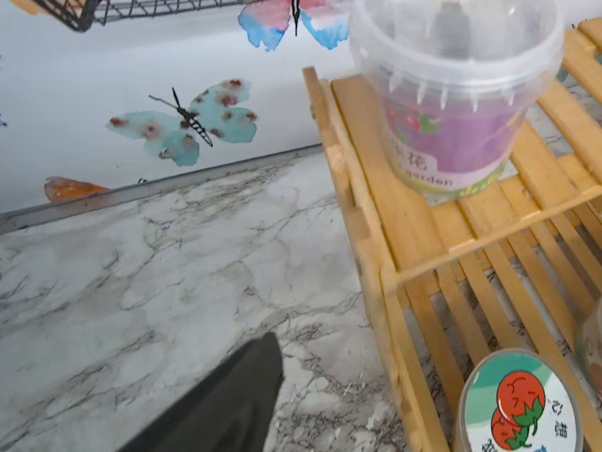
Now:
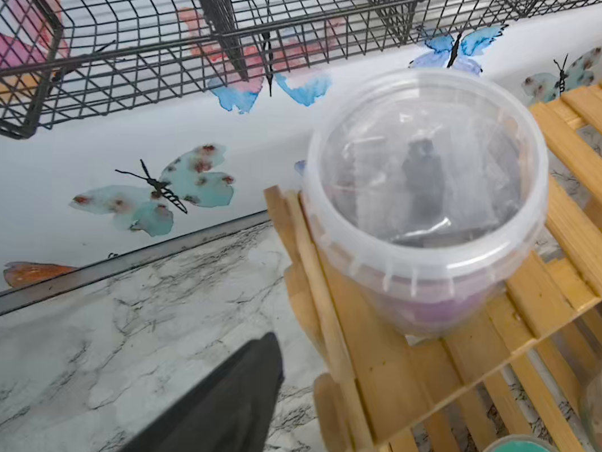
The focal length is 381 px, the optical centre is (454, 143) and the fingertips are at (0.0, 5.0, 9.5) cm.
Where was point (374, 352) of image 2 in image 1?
[397, 205]
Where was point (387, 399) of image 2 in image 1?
[408, 241]
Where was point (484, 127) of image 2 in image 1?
out of view
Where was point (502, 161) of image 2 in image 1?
[524, 19]
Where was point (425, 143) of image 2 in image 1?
[455, 4]
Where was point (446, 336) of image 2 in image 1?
[462, 199]
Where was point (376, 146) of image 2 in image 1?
[412, 5]
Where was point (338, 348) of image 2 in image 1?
[365, 198]
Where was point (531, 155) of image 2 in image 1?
[550, 15]
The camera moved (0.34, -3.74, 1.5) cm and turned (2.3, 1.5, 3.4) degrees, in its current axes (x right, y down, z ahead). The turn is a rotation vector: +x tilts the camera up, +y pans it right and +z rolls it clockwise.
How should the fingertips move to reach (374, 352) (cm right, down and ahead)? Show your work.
Match in image 1: (397, 205)
Lens distortion: small
With the camera's turn undone = (397, 205) rotated by (-2.3, -1.5, -3.4) degrees = (391, 225)
Disparity in y = 225 - 352 = -127 px
Pixels from centre = 225 - 143 = 82 px
Depth = (focal length · move down - pixels from centre · move ahead) / disparity = (381 · (-3.74) - 82 · 1.5) / (-127) = (-1424.94 - 123) / (-127) = -1547.94 / (-127) = 12.2 cm
Right of the camera ≈ -2.6 cm
Down from the camera ≈ 6.3 cm
Offset = (right, down, depth) - fingertips = (-2.6, 6.3, 12.2) - (0.0, 5.0, 9.5) = (-2.6, 1.3, 2.7) cm
Between the fingers? no
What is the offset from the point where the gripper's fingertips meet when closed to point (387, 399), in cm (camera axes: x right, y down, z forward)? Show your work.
Match in image 1: (408, 241)
Lens distortion: small
With the camera's turn undone = (408, 241) rotated by (-2.3, -1.5, -3.4) degrees = (404, 261)
Disparity in y = 261 - 399 = -138 px
Pixels from centre = 261 - 143 = 118 px
Depth = (focal length · move down - pixels from centre · move ahead) / disparity = (381 · (-3.74) - 118 · 1.5) / (-138) = (-1424.94 - 177) / (-138) = -1601.94 / (-138) = 11.6 cm
Right of the camera ≈ -2.1 cm
Down from the camera ≈ 7.3 cm
Offset = (right, down, depth) - fingertips = (-2.1, 7.3, 11.6) - (0.0, 5.0, 9.5) = (-2.1, 2.3, 2.1) cm
Between the fingers? no
